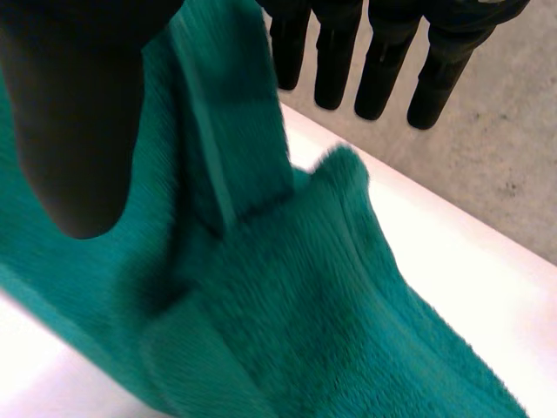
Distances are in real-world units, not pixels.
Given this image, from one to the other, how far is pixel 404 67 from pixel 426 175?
210 millimetres

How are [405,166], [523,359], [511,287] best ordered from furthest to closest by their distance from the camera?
[405,166], [511,287], [523,359]

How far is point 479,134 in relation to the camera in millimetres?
593

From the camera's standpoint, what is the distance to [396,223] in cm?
41.9

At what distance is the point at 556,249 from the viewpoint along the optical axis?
0.555 metres

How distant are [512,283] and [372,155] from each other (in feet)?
1.226

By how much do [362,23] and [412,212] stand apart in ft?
1.370

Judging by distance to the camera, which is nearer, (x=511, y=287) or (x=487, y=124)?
(x=511, y=287)

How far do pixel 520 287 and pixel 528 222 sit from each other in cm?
23.1

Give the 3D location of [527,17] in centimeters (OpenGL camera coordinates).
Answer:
(39.3, 29.4, -53.0)

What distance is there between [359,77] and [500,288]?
0.486m

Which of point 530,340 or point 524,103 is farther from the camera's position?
point 524,103

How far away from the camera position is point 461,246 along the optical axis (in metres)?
0.440

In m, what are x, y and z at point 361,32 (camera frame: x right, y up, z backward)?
(0.171, 0.346, -0.679)

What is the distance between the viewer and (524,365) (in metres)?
0.264

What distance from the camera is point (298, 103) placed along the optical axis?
2.598ft

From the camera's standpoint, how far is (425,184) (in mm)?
659

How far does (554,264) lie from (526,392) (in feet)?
1.403

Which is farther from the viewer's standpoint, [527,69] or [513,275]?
[527,69]

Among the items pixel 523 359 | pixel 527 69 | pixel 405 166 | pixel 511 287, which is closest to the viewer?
pixel 523 359

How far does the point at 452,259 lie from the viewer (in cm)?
38.8

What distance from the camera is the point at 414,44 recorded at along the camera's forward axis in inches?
24.74

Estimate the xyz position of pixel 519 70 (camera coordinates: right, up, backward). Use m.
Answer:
(0.392, 0.218, -0.546)
